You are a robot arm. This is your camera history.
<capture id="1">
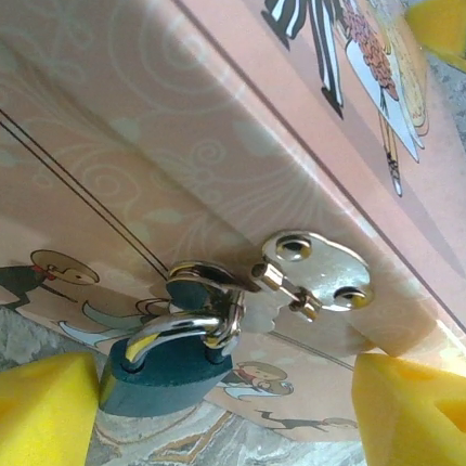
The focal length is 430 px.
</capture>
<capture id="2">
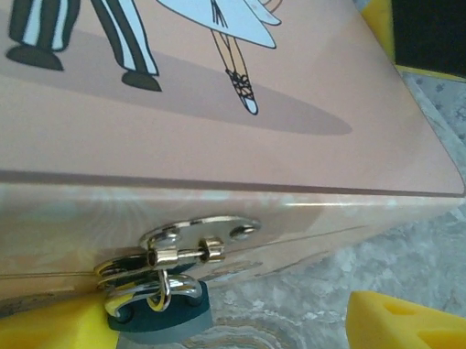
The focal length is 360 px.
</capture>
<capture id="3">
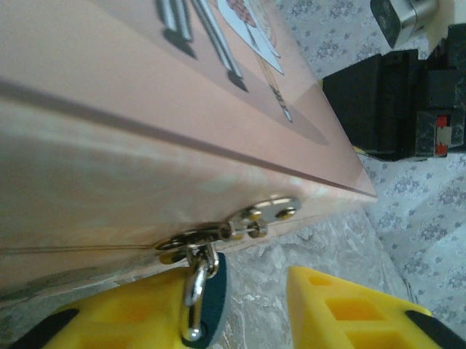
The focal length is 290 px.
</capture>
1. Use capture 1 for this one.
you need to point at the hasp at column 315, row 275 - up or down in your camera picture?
Up.
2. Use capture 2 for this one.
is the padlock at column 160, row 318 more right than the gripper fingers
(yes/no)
No.
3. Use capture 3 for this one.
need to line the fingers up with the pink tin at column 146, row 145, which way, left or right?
Left.
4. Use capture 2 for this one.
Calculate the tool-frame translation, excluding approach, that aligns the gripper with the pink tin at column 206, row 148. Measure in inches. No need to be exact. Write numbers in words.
Left zero inches; up two inches.
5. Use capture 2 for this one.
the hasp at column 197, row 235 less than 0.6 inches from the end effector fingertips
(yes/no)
No.
